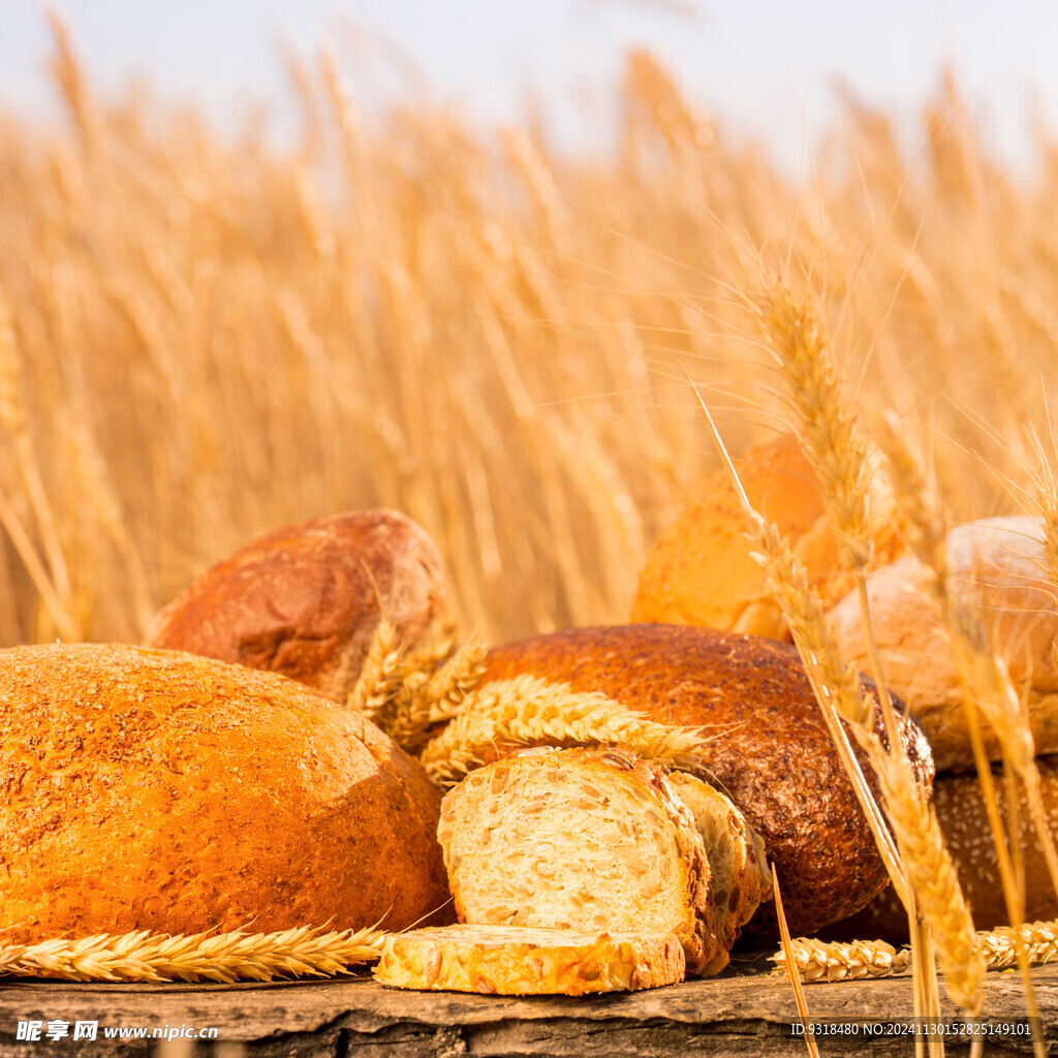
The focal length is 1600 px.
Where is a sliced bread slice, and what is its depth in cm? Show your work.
Location: (527, 960)
Edges: (379, 960), (684, 962)
Size in the image = sqrt((684 - 379)^2 + (962 - 960)^2) = 305 px
Real size: about 9.6 cm
Distance = focal length * real size / size in the image = 1600 * 9.6 / 305 = 50.4 cm
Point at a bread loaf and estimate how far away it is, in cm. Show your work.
Location: (741, 745)
Edges: (569, 630), (887, 878)
Size in the image = sqrt((887 - 569)^2 + (878 - 630)^2) = 403 px
Real size: about 15.2 cm
Distance = focal length * real size / size in the image = 1600 * 15.2 / 403 = 60.3 cm
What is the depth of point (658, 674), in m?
0.619
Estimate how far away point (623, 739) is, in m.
0.556
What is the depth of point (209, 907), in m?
0.533
